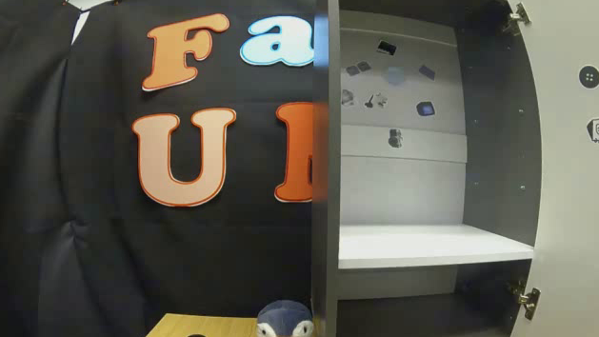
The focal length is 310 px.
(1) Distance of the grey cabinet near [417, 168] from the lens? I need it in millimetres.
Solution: 665 mm
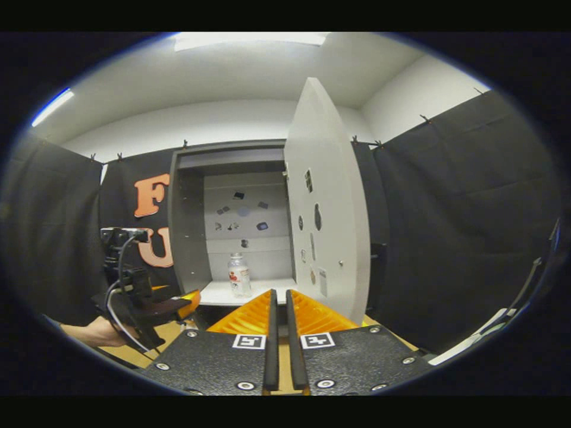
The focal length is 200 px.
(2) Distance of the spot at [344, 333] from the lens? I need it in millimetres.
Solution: 67 mm
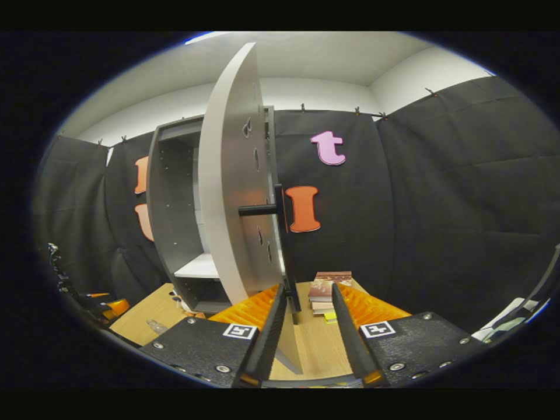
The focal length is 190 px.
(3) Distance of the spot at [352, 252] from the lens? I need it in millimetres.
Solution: 1125 mm
